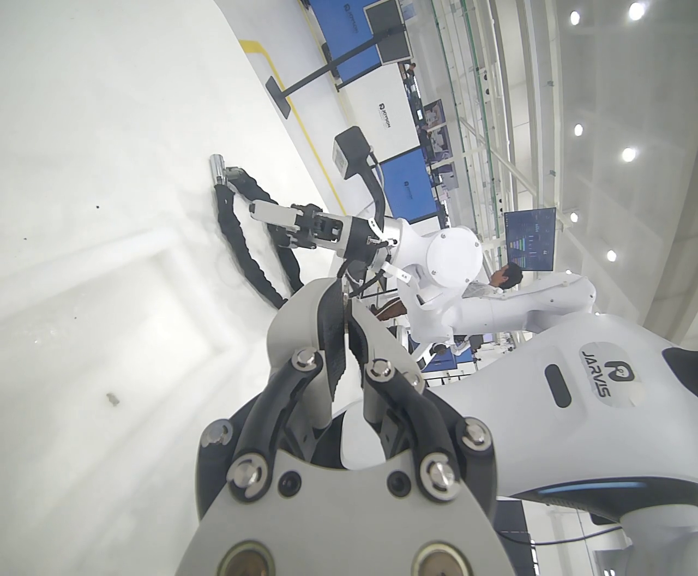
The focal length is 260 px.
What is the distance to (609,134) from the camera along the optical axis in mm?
2993

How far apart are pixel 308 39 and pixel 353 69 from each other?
664mm

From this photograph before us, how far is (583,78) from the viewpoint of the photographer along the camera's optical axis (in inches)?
119.46

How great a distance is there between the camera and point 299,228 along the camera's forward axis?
1.005ft

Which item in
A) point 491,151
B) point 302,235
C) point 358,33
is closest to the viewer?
point 302,235

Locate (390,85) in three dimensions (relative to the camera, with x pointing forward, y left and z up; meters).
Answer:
(3.363, -0.621, 2.857)

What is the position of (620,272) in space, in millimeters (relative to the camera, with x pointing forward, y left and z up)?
(3514, -4017, 395)

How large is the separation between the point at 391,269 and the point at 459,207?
241.87 inches

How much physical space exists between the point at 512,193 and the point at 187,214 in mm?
6086

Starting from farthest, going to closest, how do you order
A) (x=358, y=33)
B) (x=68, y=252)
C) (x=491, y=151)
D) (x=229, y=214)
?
(x=491, y=151) > (x=358, y=33) > (x=229, y=214) > (x=68, y=252)

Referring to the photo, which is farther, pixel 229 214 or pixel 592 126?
pixel 592 126

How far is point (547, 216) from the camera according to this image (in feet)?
11.197

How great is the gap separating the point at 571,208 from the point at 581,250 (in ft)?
2.341

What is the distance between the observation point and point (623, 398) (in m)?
0.300

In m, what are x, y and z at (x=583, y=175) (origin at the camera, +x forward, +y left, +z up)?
(3.663, -3.594, 1.869)

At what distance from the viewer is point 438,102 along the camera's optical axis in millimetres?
4510

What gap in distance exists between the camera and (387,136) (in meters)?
3.724

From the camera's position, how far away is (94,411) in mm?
185

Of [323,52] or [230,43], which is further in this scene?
[323,52]

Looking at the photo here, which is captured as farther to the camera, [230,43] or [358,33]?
[358,33]

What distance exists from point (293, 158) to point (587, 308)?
0.700m

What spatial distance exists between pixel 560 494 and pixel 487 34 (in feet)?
19.477

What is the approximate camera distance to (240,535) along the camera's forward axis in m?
0.049
